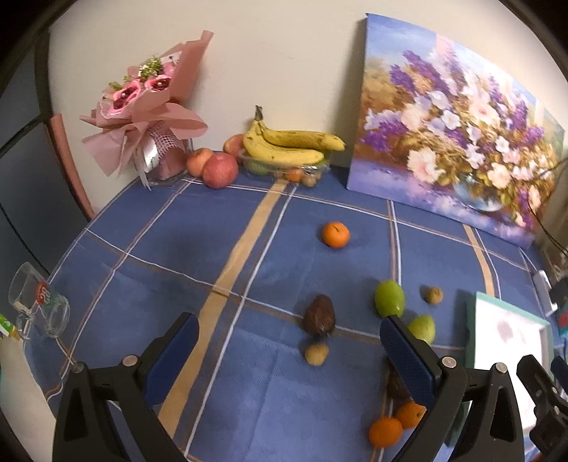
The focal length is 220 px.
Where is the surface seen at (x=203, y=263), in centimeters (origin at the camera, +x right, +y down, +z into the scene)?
(-12.0, 2.0, 29.9)

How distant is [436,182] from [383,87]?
0.218 meters

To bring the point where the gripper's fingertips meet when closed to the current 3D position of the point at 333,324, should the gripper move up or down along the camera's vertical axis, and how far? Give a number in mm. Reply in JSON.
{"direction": "down", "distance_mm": 48}

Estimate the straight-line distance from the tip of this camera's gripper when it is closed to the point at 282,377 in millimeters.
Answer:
126

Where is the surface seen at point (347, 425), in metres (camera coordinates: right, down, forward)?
(0.063, 0.184, 0.167)

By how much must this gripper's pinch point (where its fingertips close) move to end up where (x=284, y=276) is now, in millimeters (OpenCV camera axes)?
(-3, 1, 158)

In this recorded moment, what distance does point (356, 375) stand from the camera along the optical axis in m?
0.204

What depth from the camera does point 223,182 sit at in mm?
408

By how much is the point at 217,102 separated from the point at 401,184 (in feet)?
1.525

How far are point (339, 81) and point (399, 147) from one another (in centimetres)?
18.8

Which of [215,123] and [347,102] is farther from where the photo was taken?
[215,123]

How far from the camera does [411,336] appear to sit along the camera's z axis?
79 mm

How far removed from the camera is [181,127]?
30.4cm

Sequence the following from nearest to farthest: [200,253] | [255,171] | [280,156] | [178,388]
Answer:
[178,388] → [200,253] → [280,156] → [255,171]

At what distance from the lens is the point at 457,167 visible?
12.67 inches

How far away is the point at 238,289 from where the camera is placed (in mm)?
274

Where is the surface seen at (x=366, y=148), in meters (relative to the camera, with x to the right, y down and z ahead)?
(0.153, -0.196, 0.368)

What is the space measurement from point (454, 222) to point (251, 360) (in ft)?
1.571

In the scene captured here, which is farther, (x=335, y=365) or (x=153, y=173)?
(x=153, y=173)

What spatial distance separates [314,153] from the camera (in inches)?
15.72

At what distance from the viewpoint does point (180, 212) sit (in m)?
0.374

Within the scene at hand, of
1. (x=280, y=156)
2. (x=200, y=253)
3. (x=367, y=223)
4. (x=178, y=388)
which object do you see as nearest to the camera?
(x=178, y=388)

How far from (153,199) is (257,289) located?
32.8 centimetres

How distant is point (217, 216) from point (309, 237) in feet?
0.543

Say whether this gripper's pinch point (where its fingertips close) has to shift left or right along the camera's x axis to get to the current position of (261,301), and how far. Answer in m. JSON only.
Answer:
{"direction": "left", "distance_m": 0.032}

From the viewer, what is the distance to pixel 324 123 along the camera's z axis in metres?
0.422
